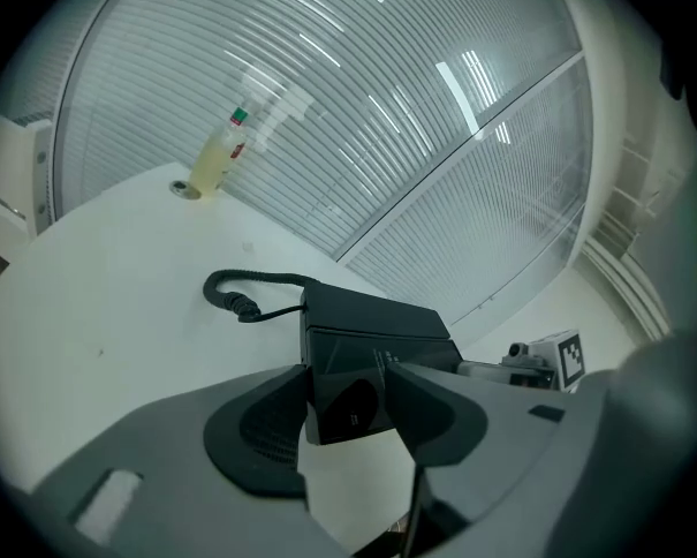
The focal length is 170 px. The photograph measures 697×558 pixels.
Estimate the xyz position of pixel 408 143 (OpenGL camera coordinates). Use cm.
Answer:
(16.4, 36.6, -39.0)

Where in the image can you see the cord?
[244,298]

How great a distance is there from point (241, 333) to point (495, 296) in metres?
1.53

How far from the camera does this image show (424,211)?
53.6 centimetres

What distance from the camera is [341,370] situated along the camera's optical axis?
0.10 metres

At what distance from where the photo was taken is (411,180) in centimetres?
46.1

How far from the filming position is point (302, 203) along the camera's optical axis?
0.45 meters

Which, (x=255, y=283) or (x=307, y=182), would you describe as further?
(x=307, y=182)

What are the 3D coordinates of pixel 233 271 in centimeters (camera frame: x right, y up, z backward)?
(-16.1, 1.1, -21.5)

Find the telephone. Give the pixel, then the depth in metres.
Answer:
[376,333], 0.120 metres

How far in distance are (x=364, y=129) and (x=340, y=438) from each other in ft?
1.75

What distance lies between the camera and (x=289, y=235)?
43.2 cm

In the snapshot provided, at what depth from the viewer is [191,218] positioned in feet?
0.72

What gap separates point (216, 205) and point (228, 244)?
115mm

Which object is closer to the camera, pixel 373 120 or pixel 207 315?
pixel 207 315

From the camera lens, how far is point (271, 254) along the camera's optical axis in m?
0.33

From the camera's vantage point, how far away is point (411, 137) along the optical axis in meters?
0.38

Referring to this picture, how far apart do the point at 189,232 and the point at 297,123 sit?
0.33 m

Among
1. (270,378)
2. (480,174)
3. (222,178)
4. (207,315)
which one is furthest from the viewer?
(480,174)
